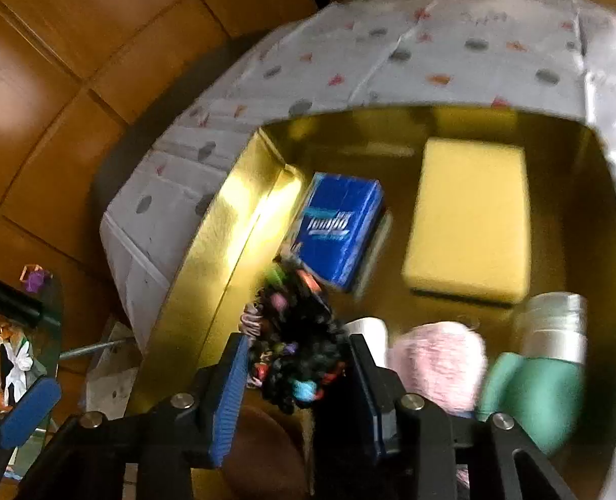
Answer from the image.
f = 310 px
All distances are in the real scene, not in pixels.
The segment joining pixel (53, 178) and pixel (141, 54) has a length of 38 centimetres.
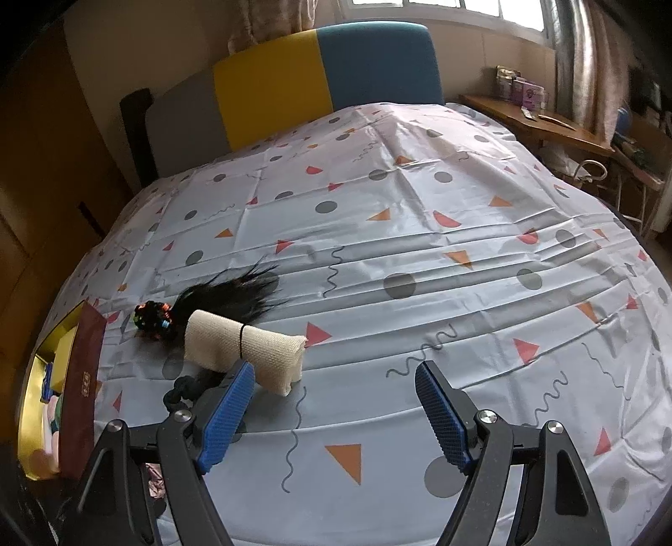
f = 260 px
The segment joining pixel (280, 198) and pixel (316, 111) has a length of 52 centimetres.
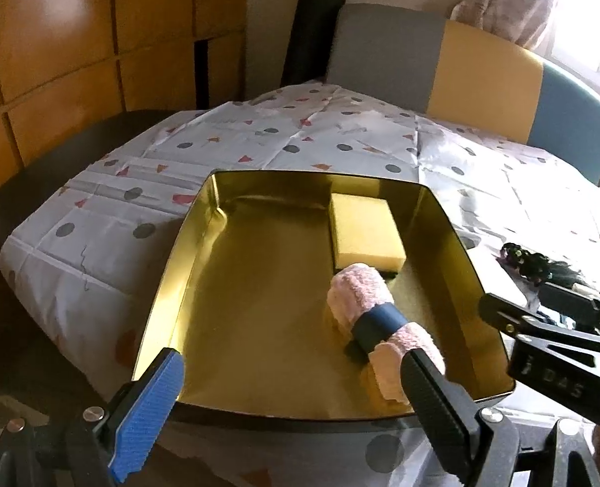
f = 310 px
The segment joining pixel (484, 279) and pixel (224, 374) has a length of 29 centimetres.
